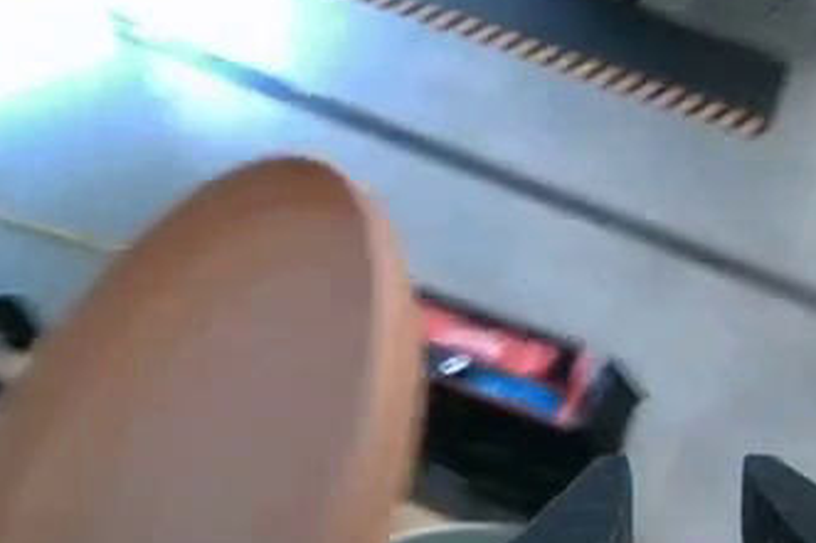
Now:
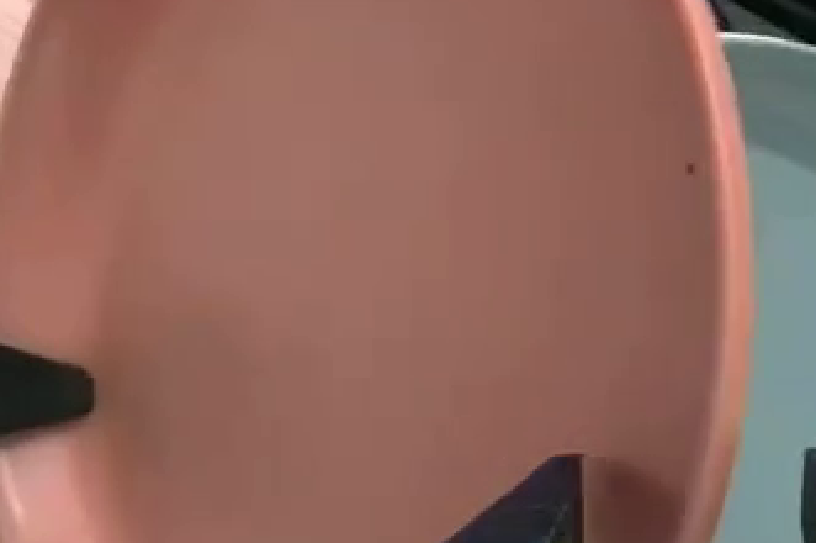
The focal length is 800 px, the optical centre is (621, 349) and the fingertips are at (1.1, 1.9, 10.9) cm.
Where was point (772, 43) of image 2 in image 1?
[476, 528]
